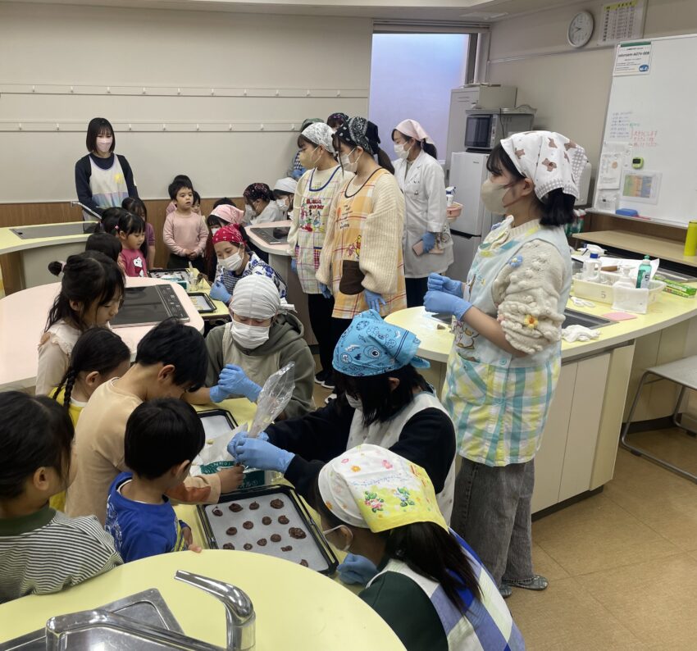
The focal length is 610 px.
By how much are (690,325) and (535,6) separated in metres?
3.46

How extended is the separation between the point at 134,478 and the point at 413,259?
286 cm

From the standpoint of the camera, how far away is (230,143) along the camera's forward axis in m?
5.75

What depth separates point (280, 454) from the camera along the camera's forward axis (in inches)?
54.8

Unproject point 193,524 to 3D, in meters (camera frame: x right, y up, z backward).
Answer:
(-0.35, -0.45, -1.38)

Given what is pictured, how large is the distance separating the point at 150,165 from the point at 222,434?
454 cm

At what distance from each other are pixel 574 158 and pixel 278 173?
465 centimetres

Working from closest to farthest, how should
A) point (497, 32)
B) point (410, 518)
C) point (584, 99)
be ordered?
point (410, 518) < point (584, 99) < point (497, 32)

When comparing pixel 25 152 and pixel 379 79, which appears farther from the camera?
pixel 379 79

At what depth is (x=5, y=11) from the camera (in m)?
4.85

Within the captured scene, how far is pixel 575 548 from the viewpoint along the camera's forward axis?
239cm

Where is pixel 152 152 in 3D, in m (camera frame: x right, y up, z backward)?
(-1.79, 1.58, -5.53)

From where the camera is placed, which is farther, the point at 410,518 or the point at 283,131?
the point at 283,131

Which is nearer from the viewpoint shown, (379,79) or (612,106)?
(612,106)

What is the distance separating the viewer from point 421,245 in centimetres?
378

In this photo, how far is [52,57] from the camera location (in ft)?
16.6

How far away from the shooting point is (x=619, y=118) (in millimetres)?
4539

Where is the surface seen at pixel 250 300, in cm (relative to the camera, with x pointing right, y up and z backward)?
(-34, 9, -208)

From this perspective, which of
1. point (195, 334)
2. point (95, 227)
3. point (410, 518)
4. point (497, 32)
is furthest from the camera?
point (497, 32)

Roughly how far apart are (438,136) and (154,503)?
20.4 ft

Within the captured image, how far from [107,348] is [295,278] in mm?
2557

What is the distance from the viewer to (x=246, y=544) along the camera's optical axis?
1.30m

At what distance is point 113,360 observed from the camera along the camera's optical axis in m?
1.61
